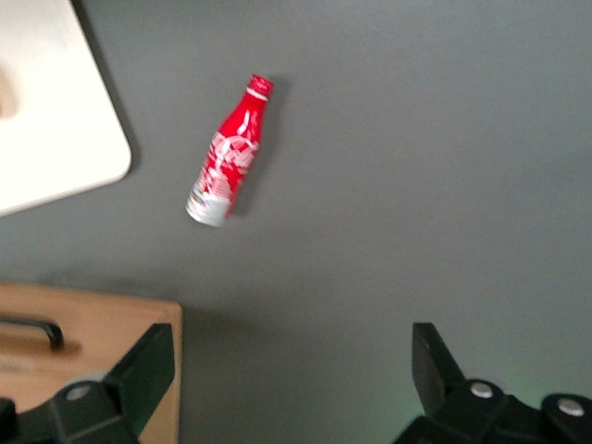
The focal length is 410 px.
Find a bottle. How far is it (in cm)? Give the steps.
Pixel: (232, 151)
Opposite edges: (200, 222), (264, 78)
Span in the image = sqrt((264 - 200)^2 + (222 - 78)^2) = 158 px
Physical span: about 18.7 cm
Depth = focal length * physical span / span in the image = 410 * 18.7 / 158 = 48.5 cm
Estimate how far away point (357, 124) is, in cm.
51.4
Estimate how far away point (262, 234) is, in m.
0.550
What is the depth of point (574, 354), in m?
0.591
